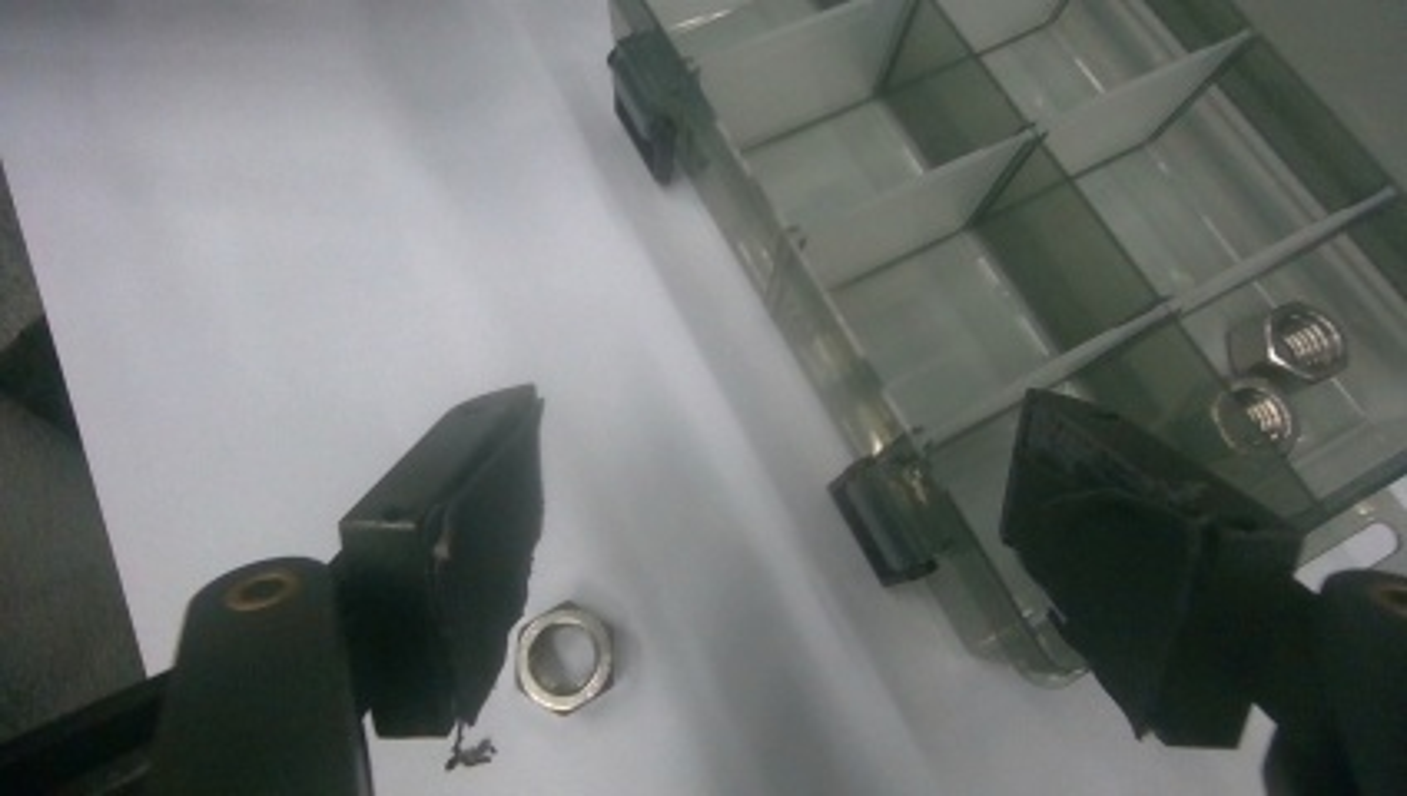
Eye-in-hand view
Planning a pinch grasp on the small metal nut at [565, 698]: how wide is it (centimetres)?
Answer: 2 cm
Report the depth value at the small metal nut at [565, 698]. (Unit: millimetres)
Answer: About 150 mm.
